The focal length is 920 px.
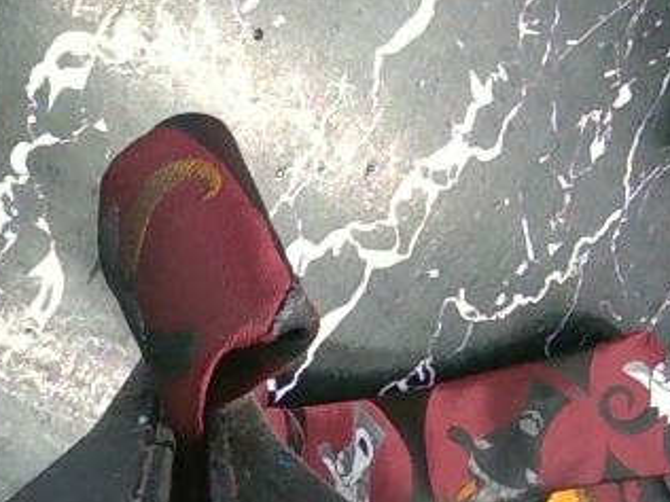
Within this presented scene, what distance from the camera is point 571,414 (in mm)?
352

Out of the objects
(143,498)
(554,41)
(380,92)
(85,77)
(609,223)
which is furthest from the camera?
(609,223)

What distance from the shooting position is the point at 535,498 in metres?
0.353

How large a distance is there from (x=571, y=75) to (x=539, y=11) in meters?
0.028

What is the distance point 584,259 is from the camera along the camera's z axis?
38.2cm

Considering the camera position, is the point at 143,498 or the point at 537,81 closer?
the point at 143,498

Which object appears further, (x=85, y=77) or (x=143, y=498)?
(x=85, y=77)

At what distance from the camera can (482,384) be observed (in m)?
0.358

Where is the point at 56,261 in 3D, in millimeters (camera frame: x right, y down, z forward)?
(-95, 4, 302)

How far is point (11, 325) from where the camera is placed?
30.0 centimetres

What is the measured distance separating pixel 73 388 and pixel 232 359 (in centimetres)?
20.6

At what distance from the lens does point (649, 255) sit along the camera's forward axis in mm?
394

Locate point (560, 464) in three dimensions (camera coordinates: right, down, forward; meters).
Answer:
(0.081, 0.079, 0.347)

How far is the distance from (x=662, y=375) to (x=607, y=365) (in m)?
0.022

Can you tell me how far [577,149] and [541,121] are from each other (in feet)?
0.066

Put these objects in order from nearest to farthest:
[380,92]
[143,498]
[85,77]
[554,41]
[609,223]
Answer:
[143,498]
[85,77]
[380,92]
[554,41]
[609,223]

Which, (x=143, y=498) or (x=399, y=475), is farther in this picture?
(x=399, y=475)

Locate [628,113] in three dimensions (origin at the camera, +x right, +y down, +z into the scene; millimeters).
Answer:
(112, -53, 377)

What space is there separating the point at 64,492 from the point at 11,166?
225 millimetres

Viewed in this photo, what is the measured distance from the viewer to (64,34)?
0.949 feet

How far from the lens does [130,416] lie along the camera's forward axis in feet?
0.368

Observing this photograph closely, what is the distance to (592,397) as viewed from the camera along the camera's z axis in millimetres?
355

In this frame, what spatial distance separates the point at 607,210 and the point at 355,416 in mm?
132
